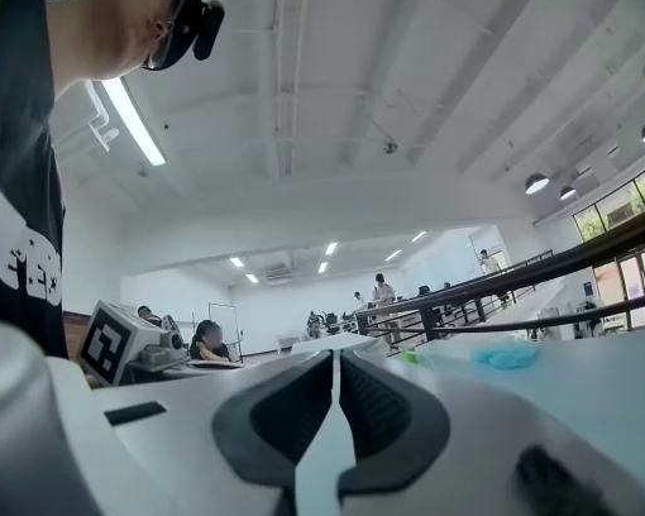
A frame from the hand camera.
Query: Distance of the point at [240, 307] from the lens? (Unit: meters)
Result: 5.393 meters.
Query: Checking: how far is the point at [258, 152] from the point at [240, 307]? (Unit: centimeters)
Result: 433.3 centimeters.
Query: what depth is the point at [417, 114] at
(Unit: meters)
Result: 2.650 meters.
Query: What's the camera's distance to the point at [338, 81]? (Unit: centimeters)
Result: 197.3 centimeters.
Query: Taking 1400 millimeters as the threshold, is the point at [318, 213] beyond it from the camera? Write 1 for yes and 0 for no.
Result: 1
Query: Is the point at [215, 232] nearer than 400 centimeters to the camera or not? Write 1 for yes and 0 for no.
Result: 1
